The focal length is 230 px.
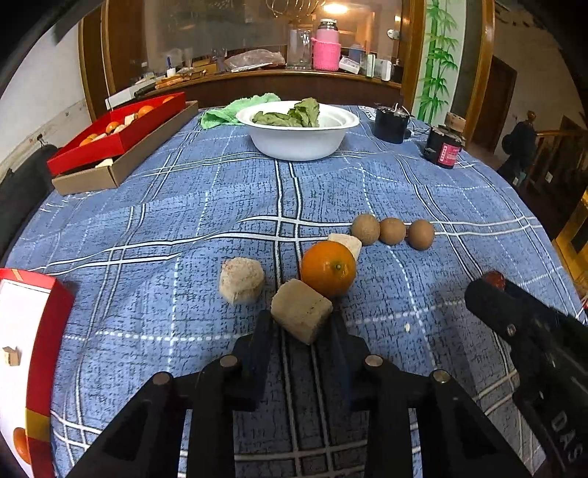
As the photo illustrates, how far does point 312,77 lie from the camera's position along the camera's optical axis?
50.1cm

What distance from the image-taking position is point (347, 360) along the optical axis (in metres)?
0.079

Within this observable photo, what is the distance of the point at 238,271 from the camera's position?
0.423 ft

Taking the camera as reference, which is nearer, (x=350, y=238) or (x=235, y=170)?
(x=350, y=238)

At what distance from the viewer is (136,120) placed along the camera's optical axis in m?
0.229

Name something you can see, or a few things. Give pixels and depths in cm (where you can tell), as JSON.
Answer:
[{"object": "blue plaid tablecloth", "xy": [183, 220], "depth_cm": 18.1}, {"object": "red tray", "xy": [48, 331]}, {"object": "tan chunk", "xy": [300, 315], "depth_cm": 11.0}, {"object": "orange", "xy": [328, 267], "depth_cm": 12.3}]

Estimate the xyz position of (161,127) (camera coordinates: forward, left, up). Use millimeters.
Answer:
(289, 230, 230)

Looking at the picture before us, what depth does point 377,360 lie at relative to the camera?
0.248 ft

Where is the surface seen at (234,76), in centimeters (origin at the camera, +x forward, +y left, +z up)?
(50.4, 18.8, 56.5)

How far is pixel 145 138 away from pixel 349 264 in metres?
0.354

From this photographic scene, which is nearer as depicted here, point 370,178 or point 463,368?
point 463,368

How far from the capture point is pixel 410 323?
0.415 ft

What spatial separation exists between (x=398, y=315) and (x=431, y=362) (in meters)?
0.038

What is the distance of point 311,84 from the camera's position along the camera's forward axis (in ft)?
1.699

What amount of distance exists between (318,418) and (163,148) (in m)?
0.410

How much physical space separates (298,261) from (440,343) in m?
0.111

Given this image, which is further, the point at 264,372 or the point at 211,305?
the point at 211,305

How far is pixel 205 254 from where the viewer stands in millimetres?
149
